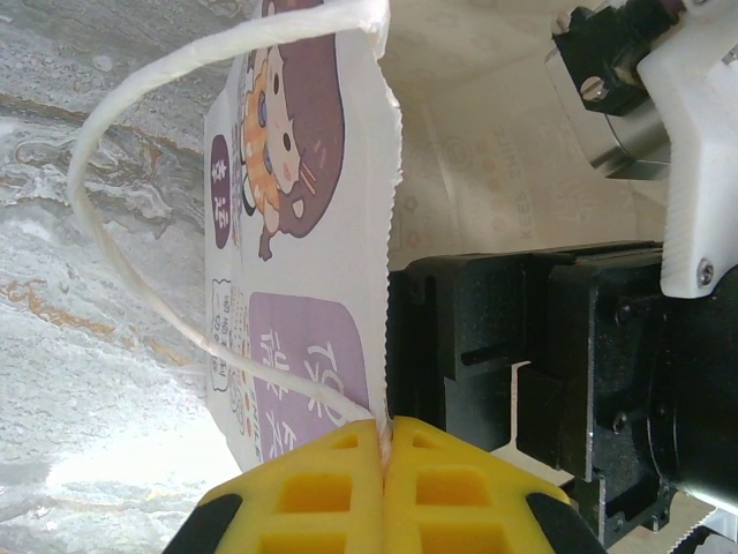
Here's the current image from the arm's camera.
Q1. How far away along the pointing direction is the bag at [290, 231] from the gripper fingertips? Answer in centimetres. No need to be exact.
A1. Estimated 5 cm.

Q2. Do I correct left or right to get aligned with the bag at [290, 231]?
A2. Left.

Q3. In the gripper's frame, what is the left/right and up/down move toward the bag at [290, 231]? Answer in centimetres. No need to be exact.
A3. You'd move 3 cm left and 3 cm up.

